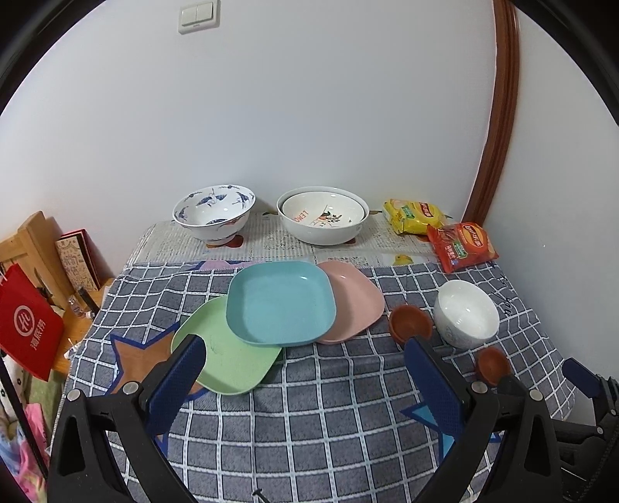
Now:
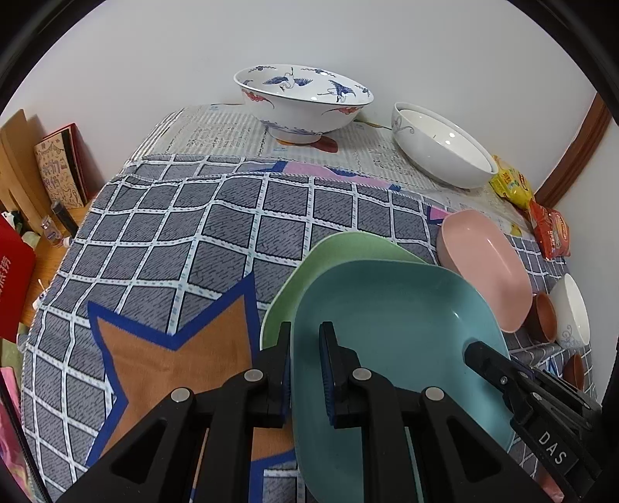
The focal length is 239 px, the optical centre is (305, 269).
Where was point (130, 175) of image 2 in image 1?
[127, 275]
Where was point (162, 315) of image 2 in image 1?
[140, 336]
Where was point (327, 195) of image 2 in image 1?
[219, 278]
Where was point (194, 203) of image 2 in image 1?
[157, 290]
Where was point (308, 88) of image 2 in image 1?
[225, 201]
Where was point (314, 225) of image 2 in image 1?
[210, 296]
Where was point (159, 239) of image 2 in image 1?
[142, 308]
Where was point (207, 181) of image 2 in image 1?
[164, 278]
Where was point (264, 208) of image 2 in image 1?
[187, 290]
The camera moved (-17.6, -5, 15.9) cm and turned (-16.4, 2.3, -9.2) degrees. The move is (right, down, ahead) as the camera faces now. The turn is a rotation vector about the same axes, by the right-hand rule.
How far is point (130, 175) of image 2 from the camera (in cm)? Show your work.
In image 1: (127, 275)
Lens distortion: too large to triangulate
Depth by eye ≈ 19.9 cm
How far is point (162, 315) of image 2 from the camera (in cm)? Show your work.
In image 1: (140, 336)
Lens distortion: too large to triangulate
Depth by eye ≈ 12.6 cm
